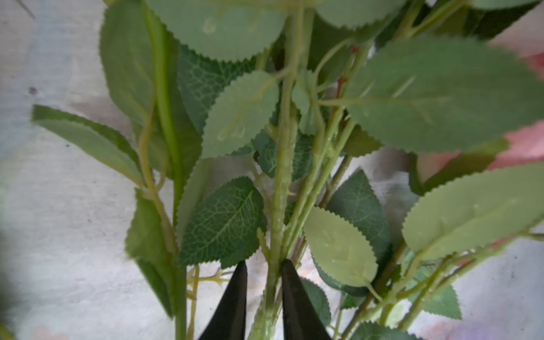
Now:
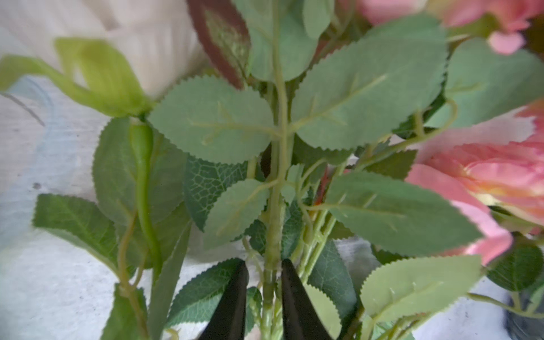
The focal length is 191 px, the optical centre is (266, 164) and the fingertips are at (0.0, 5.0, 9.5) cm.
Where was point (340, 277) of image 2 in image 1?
[373, 216]
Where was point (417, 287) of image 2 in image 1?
[480, 210]
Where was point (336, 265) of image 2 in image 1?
[368, 203]
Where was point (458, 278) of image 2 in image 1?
[537, 195]
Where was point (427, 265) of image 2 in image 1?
[497, 179]
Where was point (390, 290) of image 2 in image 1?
[442, 220]
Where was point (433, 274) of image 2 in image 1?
[504, 191]
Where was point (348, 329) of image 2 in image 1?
[382, 274]
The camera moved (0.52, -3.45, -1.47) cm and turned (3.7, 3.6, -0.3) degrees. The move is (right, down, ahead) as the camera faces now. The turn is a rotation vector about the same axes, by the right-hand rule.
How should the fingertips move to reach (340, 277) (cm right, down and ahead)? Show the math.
Same point in image 1: (373, 216)
Lens distortion: small, but non-square pixels can throw off triangulation
Estimated depth ≈ 12.5 cm
Right of the camera ≈ 4.9 cm
Down from the camera ≈ 6.9 cm
Offset = (right, down, depth) - fingertips = (4.9, 6.9, 12.5) - (0.0, 5.0, 9.5) = (4.9, 1.9, 3.0) cm
Between the fingers? no
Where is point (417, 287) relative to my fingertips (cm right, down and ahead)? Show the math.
Same point in image 1: (480, 210)
Lens distortion: small
Corrected for the turn = (480, 210) rotated by (-3.7, -3.6, 0.3) degrees = (458, 221)
Disparity in y = 221 - 287 = -66 px
Pixels from centre = 221 - 164 = 57 px
Depth = (focal length * move down - pixels from centre * move ahead) / disparity = (191 * (-3.45) - 57 * (-1.47)) / (-66) = (-658.95 - (-83.79)) / (-66) = -575.16 / (-66) = 8.7 cm
Right of the camera ≈ 6.9 cm
Down from the camera ≈ 5.3 cm
Offset = (right, down, depth) - fingertips = (6.9, 5.3, 8.7) - (0.0, 5.0, 9.5) = (6.9, 0.3, -0.8) cm
Between the fingers? no
